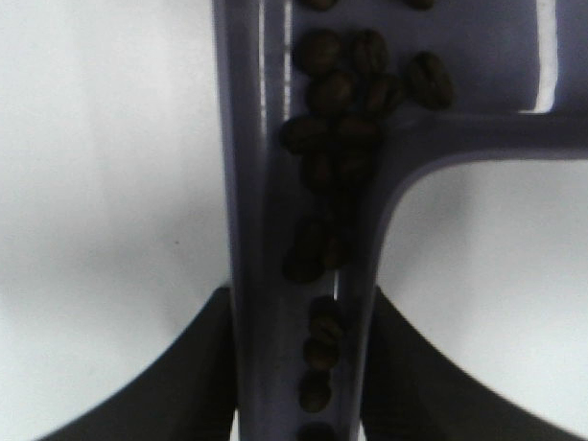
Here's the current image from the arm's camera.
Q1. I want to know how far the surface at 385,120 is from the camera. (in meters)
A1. Looks like 0.107 m.

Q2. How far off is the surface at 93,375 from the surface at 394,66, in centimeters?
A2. About 11.3 cm, straight-line.

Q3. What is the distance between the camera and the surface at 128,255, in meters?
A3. I'd estimate 0.117 m.

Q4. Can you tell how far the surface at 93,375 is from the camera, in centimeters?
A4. The surface at 93,375 sits about 13.4 cm away.

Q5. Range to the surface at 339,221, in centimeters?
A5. Its depth is about 11.4 cm.

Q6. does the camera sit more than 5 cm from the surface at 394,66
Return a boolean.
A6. True

